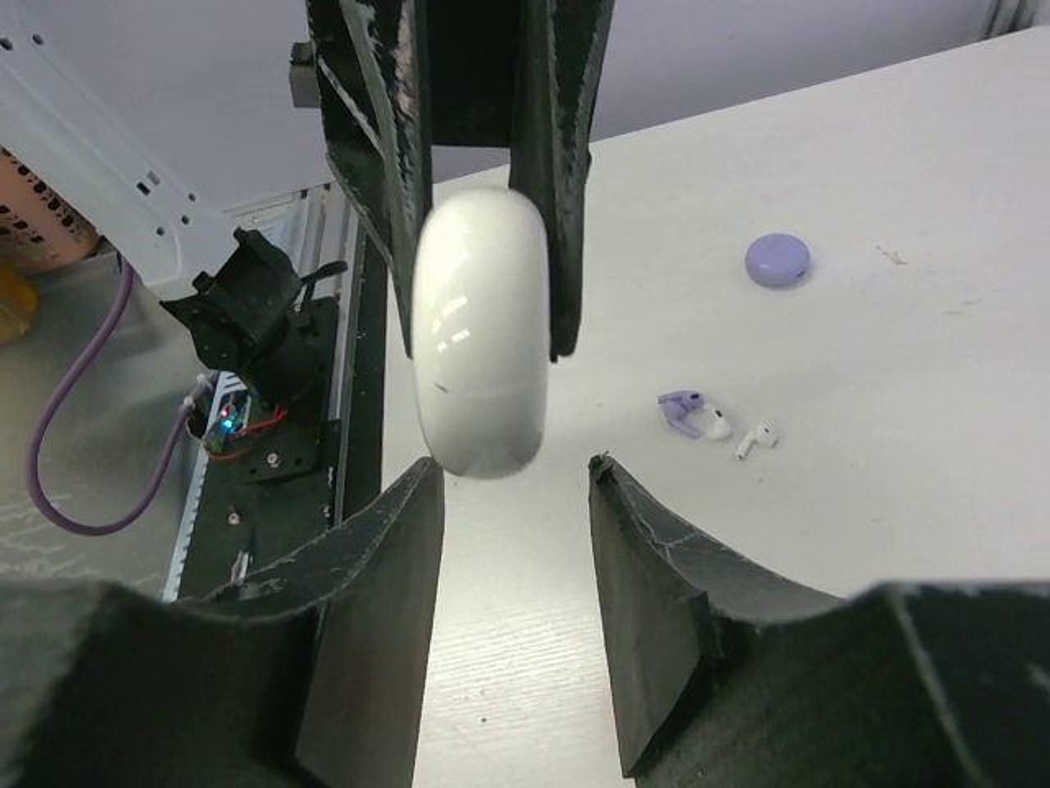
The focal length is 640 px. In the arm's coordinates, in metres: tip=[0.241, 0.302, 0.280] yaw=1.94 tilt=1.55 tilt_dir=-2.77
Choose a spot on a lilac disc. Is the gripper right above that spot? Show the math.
Lilac disc: at (776, 260)
Where the gripper would land: (516, 468)
Error right in the picture ≈ 0.162 m
Error up in the picture ≈ 0.320 m
Picture right, in the arm's axes = (cos(yaw), sin(yaw)) = (cos(1.94), sin(1.94)) = (-0.361, 0.933)
Picture up, in the arm's axes = (-sin(yaw), cos(yaw)) = (-0.933, -0.361)
Move = error right * picture right + error up * picture up = 0.162 * (-0.361, 0.933) + 0.320 * (-0.933, -0.361) = (-0.357, 0.036) m
Target = tip + move = (0.241, 0.302) + (-0.357, 0.036) = (-0.116, 0.338) m
Distance to move = sqrt((-0.357)^2 + 0.036^2) = 0.359 m
Lined up (within 0.02 m)? 0.359 >= 0.02, so no
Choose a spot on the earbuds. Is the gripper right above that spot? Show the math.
Earbuds: at (716, 426)
Where the gripper would land: (516, 468)
Error right in the picture ≈ 0.089 m
Error up in the picture ≈ 0.178 m
Picture right, in the arm's axes = (cos(yaw), sin(yaw)) = (cos(1.94), sin(1.94)) = (-0.361, 0.933)
Picture up, in the arm's axes = (-sin(yaw), cos(yaw)) = (-0.933, -0.361)
Move = error right * picture right + error up * picture up = 0.089 * (-0.361, 0.933) + 0.178 * (-0.933, -0.361) = (-0.198, 0.019) m
Target = tip + move = (0.241, 0.302) + (-0.198, 0.019) = (0.043, 0.321) m
Distance to move = sqrt((-0.198)^2 + 0.019^2) = 0.199 m
Lined up (within 0.02 m)? 0.199 >= 0.02, so no
